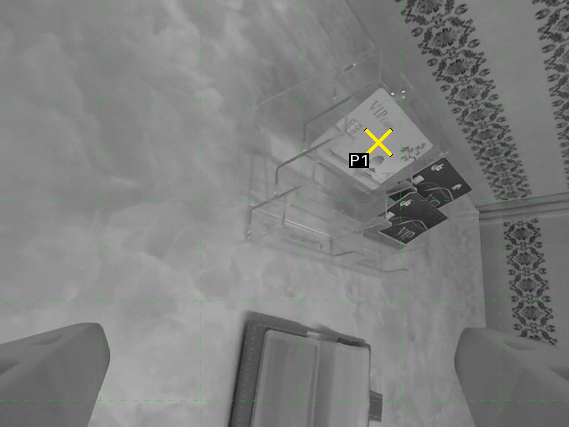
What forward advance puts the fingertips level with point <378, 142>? Counting only the direction the gripper points, point <378, 142> is ahead of the jaw tips by 0.159 metres.
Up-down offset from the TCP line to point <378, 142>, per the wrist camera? Viewed through the wrist-mounted camera, point <378, 142> is displaced vertically from the gripper's boresight by 0.015 metres up.
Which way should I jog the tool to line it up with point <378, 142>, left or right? With the gripper as reference, point <378, 142> sits to the right.
